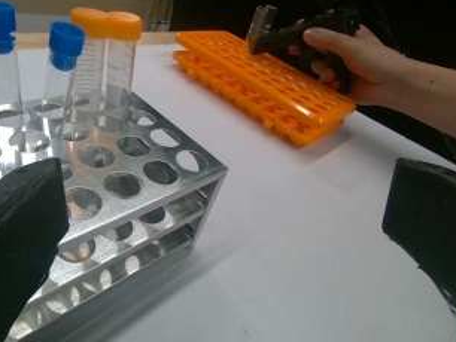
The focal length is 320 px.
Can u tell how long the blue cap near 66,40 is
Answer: I make the blue cap near 66,40 about 23 millimetres.
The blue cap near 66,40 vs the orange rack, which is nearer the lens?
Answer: Closer: the blue cap
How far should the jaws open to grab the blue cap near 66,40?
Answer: Around 15 millimetres across.
